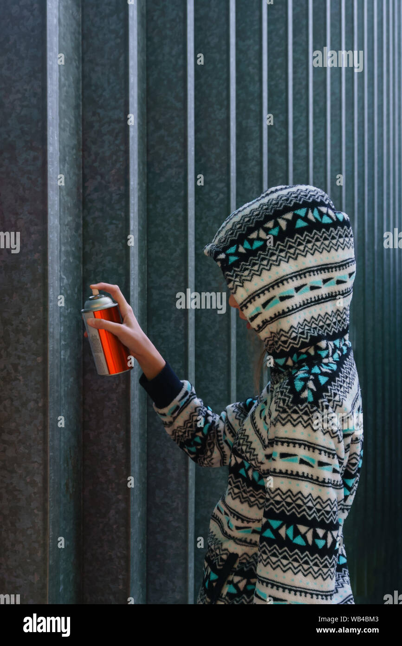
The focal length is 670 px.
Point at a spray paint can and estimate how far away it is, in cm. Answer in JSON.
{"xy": [103, 338], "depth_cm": 122.5}
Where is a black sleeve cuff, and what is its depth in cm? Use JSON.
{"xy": [162, 386], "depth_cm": 133.9}
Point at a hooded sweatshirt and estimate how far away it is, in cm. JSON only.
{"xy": [288, 414], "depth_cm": 101.3}
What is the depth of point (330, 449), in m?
0.984
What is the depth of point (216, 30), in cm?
174.1
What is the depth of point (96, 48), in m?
1.480
